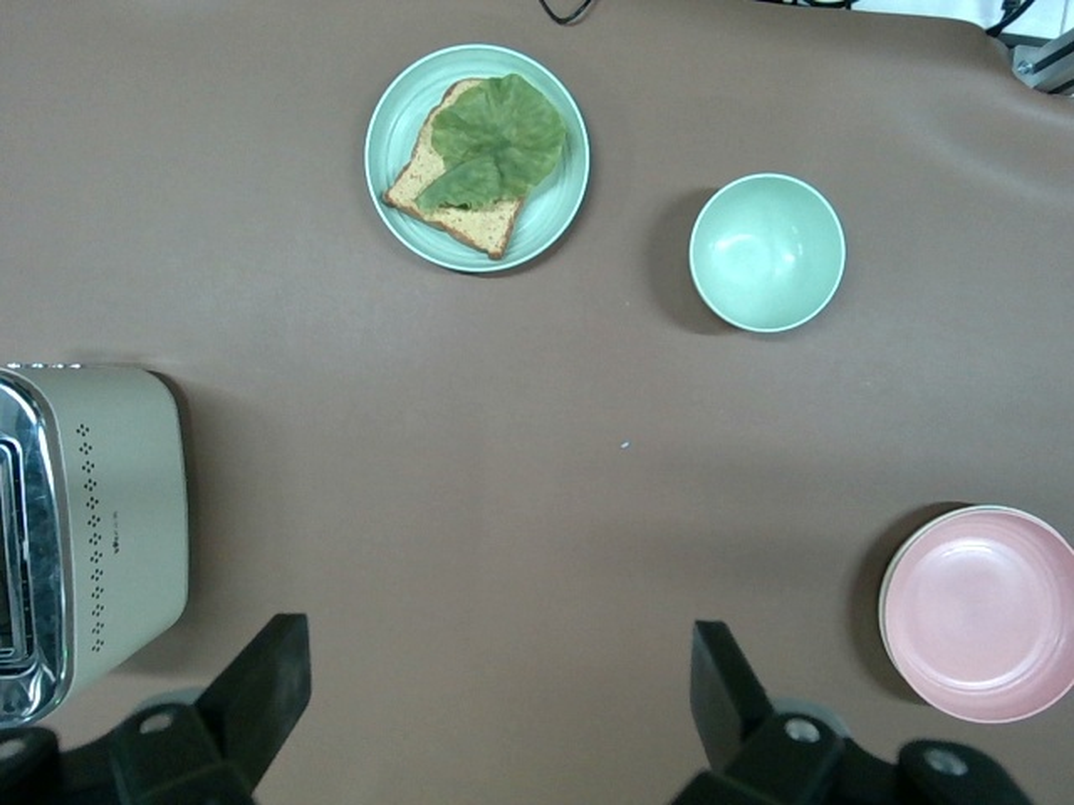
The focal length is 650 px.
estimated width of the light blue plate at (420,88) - 0.199 m
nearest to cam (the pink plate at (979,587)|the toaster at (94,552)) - The toaster
